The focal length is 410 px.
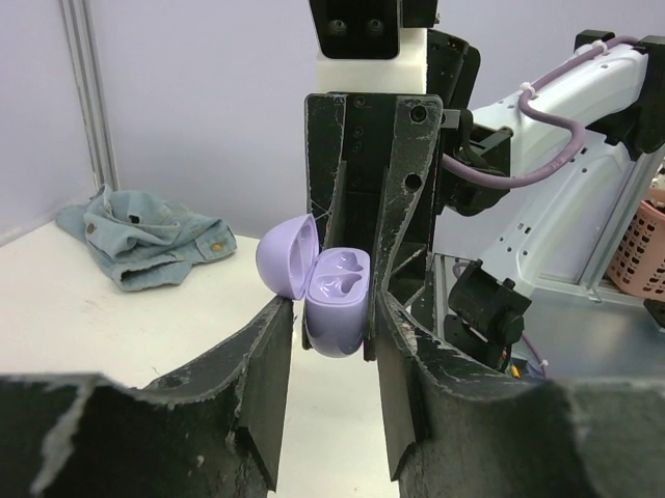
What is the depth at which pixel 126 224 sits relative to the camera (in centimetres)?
65.9

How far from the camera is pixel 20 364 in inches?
18.79

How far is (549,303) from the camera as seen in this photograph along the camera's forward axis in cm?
72.5

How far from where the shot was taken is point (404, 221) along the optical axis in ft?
0.59

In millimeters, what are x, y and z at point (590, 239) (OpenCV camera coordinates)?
(473, -17, 755)

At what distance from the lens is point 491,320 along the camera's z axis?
1.524 feet

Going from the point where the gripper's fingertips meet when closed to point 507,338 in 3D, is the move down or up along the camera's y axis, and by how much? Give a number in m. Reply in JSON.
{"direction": "down", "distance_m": 0.088}

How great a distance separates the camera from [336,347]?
5.44 inches

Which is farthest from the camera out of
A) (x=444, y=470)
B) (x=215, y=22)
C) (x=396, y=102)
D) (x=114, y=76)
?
(x=114, y=76)

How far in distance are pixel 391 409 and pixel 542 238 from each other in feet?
1.35

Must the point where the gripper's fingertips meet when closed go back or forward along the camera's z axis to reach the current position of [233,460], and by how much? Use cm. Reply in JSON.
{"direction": "back", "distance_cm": 8.3}

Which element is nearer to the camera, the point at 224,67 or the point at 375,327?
the point at 375,327

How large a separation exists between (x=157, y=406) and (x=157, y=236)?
2.260ft

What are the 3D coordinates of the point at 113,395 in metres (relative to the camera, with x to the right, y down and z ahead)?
(-0.021, 0.014, 0.037)

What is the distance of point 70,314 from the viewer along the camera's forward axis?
559 millimetres

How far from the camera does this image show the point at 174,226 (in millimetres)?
677

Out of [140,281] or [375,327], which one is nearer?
[375,327]

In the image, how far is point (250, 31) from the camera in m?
0.69

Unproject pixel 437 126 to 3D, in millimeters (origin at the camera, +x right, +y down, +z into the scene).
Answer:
(46, -56, 187)

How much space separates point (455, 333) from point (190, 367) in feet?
1.68

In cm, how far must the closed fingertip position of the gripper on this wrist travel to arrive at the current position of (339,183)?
6.9

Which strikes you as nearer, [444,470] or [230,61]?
[444,470]

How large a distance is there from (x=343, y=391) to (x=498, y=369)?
0.669ft

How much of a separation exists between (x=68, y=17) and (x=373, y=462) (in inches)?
34.62

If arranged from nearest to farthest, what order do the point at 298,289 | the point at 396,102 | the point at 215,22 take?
the point at 298,289 → the point at 396,102 → the point at 215,22

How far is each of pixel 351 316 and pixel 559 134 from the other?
33.1 cm

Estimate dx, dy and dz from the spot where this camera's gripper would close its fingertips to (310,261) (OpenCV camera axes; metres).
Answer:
(-0.009, -0.014, 0.012)
